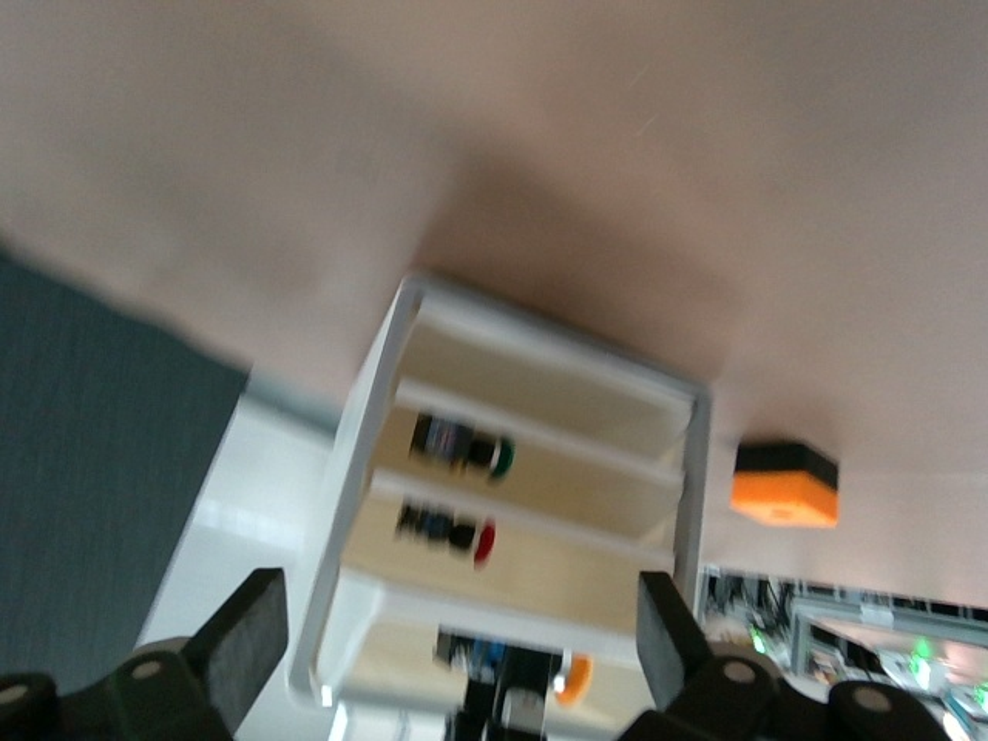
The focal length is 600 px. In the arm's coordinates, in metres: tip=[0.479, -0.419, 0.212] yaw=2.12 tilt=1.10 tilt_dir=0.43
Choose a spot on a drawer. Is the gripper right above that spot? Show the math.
Drawer: at (388, 680)
Where the gripper would land: (592, 55)
Offset right in the picture ≈ -0.052 m
Offset up in the picture ≈ -0.250 m
Picture right, in the arm's axes = (cos(yaw), sin(yaw)) = (cos(2.12), sin(2.12)) = (-0.522, 0.853)
Picture up, in the arm's axes = (-sin(yaw), cos(yaw)) = (-0.853, -0.522)
Move = offset right × picture right + offset up × picture up = -0.052 × (-0.522, 0.853) + (-0.250) × (-0.853, -0.522) = (0.240, 0.086) m
Target = tip + move = (0.479, -0.419) + (0.240, 0.086) = (0.719, -0.333) m
Length of the move = √(0.240² + 0.086²) = 0.255 m
Lined up (within 0.02 m)? 0.255 ≥ 0.02, so no
